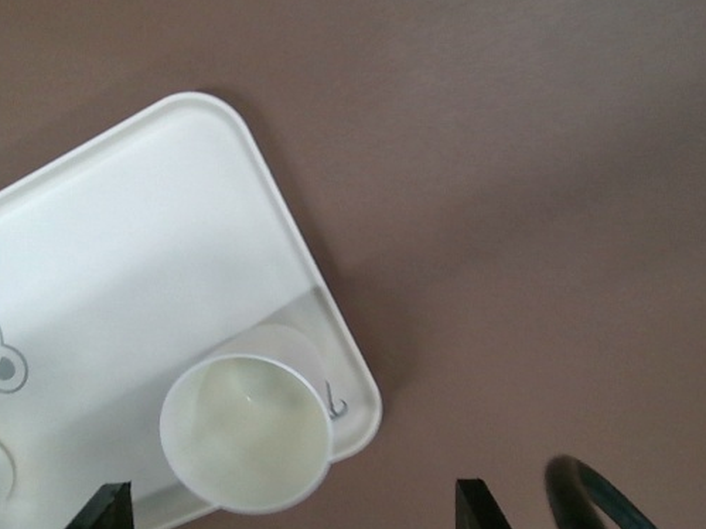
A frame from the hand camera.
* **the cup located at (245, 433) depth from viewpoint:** 31 cm
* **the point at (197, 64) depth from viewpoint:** 29 cm
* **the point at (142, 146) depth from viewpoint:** 29 cm
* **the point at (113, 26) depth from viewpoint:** 29 cm
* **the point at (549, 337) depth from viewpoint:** 31 cm
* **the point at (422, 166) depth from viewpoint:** 30 cm
